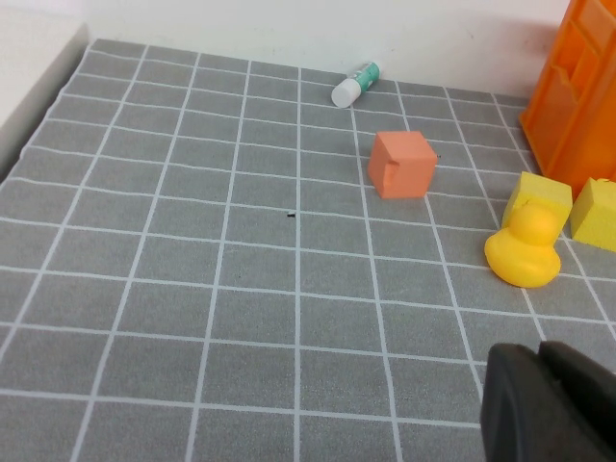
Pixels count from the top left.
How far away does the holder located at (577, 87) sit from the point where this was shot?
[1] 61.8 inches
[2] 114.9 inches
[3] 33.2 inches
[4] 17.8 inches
[4] 17.8 inches
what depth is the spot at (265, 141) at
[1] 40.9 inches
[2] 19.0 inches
[2] 19.0 inches
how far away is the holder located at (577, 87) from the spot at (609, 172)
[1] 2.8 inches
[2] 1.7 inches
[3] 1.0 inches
[1] 2.8 inches
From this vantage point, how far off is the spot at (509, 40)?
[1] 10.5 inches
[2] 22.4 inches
[2] 22.4 inches
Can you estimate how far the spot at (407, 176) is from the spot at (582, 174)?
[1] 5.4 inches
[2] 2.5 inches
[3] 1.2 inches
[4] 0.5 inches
[1] 5.4 inches
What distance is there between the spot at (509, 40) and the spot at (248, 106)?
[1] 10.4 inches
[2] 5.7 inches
[1] 10.4 inches
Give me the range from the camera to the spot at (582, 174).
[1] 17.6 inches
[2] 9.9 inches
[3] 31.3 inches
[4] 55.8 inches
[1] 17.6 inches
